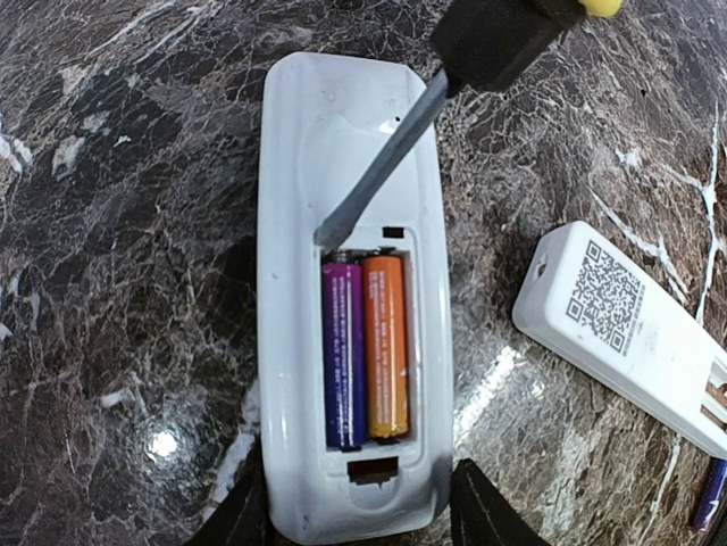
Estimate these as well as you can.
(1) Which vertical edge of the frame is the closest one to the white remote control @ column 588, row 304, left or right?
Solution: Right
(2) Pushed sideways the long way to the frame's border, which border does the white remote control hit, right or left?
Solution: Left
